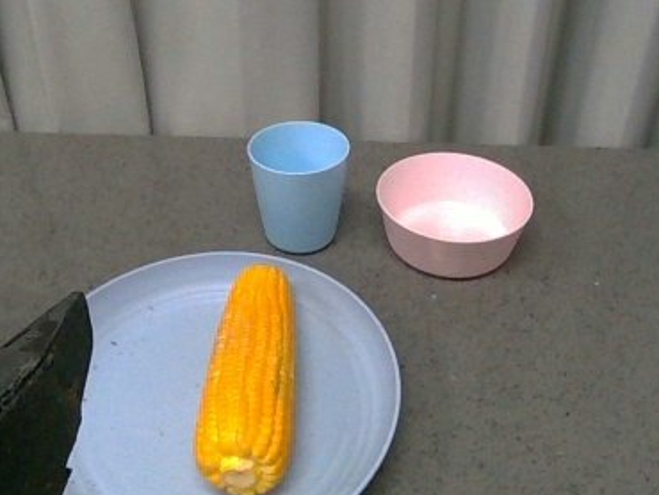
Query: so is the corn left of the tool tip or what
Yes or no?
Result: Yes
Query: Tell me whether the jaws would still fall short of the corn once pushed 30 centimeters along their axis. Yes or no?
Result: No
